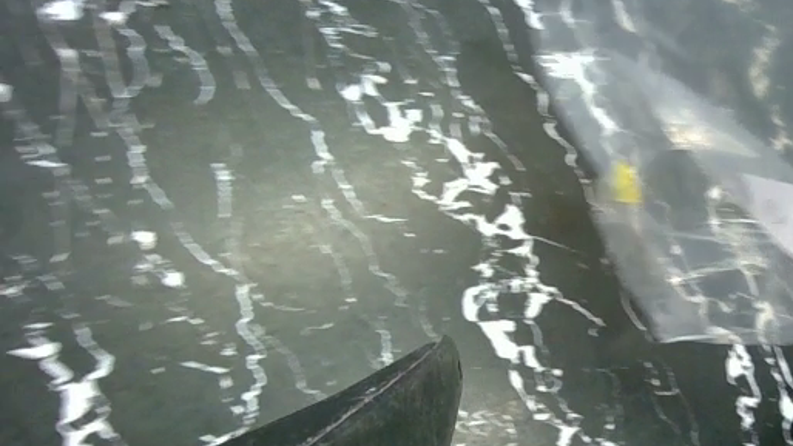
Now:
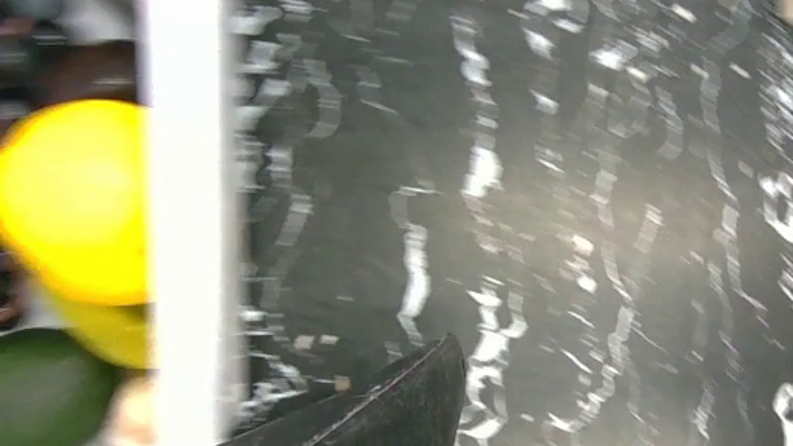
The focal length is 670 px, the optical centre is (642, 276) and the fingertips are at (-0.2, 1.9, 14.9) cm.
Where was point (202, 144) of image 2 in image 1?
out of view
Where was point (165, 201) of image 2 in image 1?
out of view
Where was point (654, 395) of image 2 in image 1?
[323, 362]
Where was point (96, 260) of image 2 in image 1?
out of view
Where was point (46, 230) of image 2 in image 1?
out of view
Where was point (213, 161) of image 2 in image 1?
out of view
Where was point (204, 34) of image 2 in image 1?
out of view
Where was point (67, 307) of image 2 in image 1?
out of view
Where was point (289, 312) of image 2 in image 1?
out of view
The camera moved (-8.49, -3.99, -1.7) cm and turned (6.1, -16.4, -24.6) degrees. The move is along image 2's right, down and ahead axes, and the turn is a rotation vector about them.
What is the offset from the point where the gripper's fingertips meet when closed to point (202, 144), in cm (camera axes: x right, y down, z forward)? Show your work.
Match in image 1: out of view, so can't triangulate
Depth by eye: about 20.1 cm
Right of the camera: about -13.4 cm
Down from the camera: about -4.0 cm
From the fingertips = (right, down, depth) - fingertips = (-13.4, -4.0, 20.1) - (-0.2, 1.9, 14.9) = (-13.2, -5.9, 5.2) cm
Between the fingers? no
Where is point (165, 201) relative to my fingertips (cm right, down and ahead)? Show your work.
Match in image 1: out of view, so can't triangulate
Depth by eye: about 19.9 cm
Right of the camera: about -14.4 cm
Down from the camera: about -2.3 cm
From the fingertips = (right, down, depth) - fingertips = (-14.4, -2.3, 19.9) - (-0.2, 1.9, 14.9) = (-14.2, -4.2, 5.0) cm
Between the fingers? no
